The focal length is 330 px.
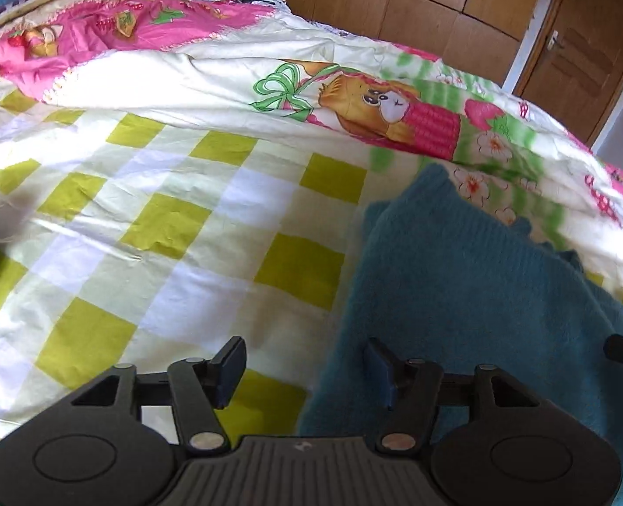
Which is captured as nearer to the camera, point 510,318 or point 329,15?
point 510,318

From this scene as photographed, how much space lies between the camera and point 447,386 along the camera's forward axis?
9.4 cm

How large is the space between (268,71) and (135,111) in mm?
174

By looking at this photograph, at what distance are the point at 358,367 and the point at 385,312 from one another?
3.4 cm

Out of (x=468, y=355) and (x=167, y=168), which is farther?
(x=167, y=168)

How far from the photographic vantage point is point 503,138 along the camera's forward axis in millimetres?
397

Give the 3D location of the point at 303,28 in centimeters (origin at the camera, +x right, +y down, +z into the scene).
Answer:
(-1.7, -61.4, 73.9)

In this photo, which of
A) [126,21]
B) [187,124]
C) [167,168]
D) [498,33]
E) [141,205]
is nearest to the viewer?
[141,205]

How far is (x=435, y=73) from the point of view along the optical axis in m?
0.604

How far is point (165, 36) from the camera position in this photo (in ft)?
1.685

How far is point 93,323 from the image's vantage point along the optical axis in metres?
0.164

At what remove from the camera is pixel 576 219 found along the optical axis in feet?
1.107

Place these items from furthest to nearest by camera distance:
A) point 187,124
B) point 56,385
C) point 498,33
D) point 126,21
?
point 498,33
point 126,21
point 187,124
point 56,385

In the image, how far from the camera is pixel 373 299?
167 mm

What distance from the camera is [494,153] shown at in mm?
369

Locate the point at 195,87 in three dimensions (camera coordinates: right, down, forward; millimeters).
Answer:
(-138, -202, 341)

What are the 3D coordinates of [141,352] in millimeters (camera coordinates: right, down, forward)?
(-96, 56, 161)

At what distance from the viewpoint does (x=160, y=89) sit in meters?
0.328

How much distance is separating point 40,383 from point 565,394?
1.060ft

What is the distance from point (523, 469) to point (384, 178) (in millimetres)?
284

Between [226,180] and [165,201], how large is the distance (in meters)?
0.055

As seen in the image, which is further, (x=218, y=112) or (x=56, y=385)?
(x=218, y=112)

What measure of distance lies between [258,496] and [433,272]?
173 millimetres
